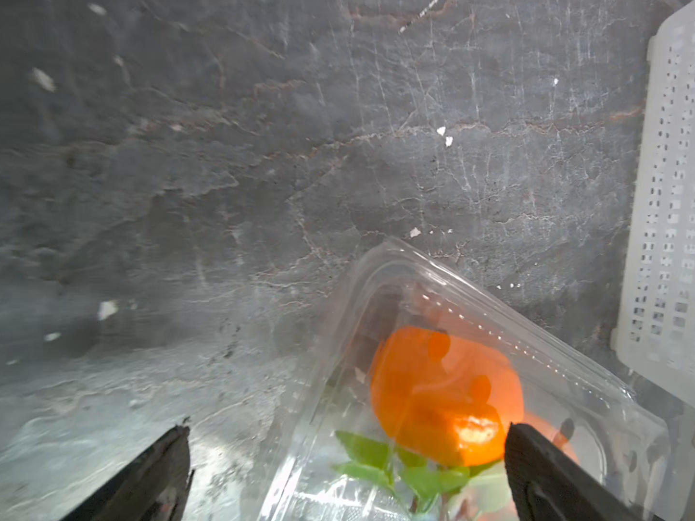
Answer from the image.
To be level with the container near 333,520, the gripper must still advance 32 millimetres.
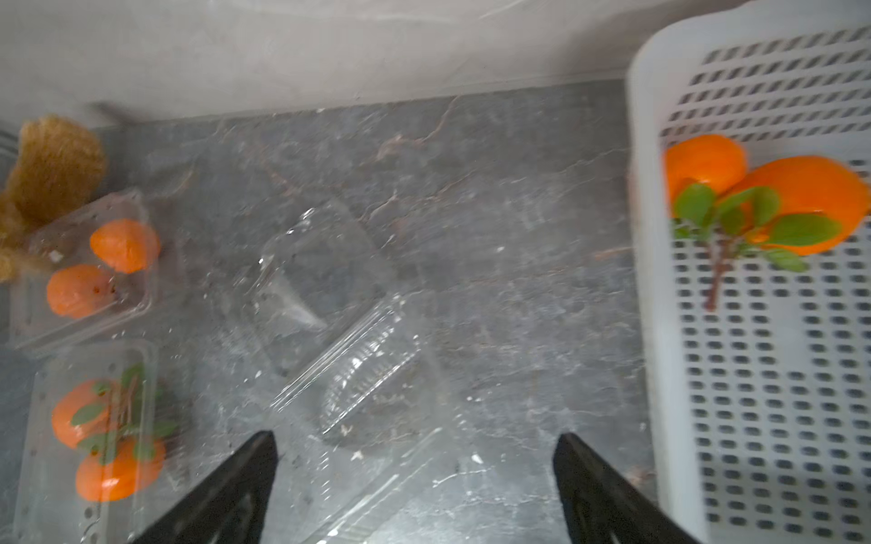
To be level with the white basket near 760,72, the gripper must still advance 169 millimetres.
